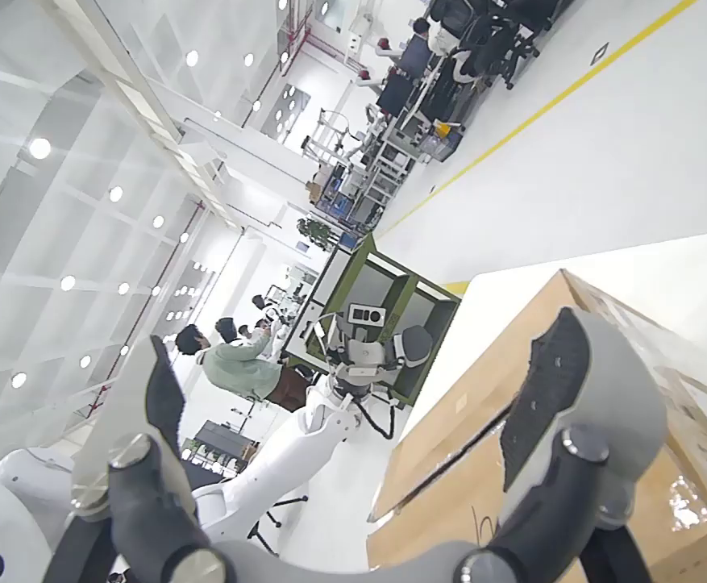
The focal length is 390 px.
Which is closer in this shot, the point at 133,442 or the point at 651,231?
the point at 133,442

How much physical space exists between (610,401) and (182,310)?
7.456m

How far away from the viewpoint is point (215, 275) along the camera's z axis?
6.836 m

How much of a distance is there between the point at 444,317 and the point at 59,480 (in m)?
1.865

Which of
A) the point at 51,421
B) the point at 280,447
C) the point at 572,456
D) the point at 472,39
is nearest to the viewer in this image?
the point at 572,456

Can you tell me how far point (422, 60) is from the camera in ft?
15.260

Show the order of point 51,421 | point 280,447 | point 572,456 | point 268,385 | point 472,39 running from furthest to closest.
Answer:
point 51,421 > point 472,39 > point 268,385 > point 280,447 > point 572,456

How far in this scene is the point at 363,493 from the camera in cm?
227.5

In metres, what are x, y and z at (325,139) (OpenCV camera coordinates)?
(-0.523, -2.615, 6.768)

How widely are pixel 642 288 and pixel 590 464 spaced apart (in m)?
0.488

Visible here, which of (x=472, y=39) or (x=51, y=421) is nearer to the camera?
(x=472, y=39)

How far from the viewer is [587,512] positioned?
0.200 feet

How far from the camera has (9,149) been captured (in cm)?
374.0

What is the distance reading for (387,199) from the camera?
6.399 m

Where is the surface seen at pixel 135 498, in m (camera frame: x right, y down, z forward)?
(-0.040, 0.038, 0.067)

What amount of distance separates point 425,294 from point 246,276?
16.407ft

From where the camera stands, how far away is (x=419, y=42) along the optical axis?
4.579 metres

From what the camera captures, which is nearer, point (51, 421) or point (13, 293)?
point (13, 293)

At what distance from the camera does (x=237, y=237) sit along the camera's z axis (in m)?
6.849

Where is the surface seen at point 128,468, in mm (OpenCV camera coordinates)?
(-45, 35, 73)

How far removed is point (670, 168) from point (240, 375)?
8.964 feet

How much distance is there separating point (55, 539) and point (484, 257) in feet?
8.262

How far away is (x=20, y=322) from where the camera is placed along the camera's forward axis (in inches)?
181.50
